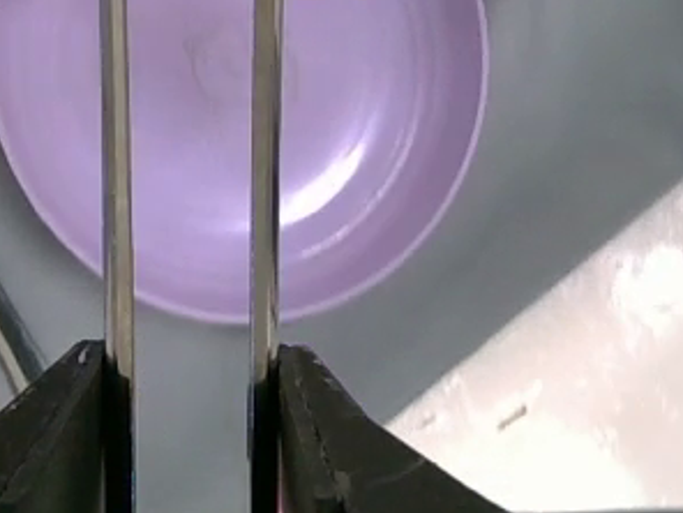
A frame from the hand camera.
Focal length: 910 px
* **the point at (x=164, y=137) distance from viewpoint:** 344mm
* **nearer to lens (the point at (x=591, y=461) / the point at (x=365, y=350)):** The point at (x=365, y=350)
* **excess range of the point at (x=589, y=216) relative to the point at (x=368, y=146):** 59mm
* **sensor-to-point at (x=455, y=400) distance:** 420mm
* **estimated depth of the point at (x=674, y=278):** 467mm
